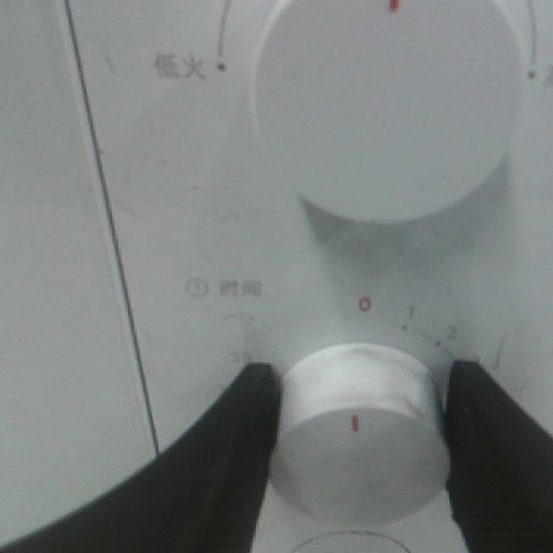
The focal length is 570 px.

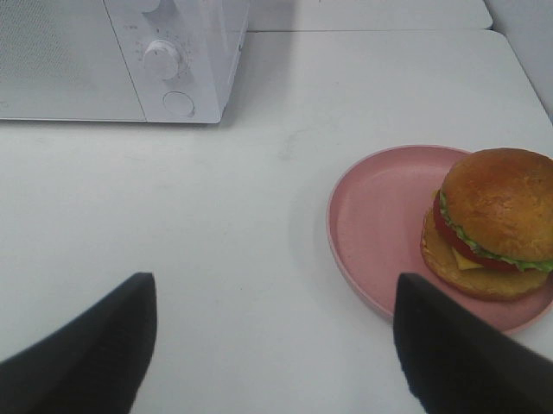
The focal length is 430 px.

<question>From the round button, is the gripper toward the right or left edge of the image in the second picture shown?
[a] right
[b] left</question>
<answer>a</answer>
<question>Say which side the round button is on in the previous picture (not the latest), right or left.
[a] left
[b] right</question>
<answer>b</answer>
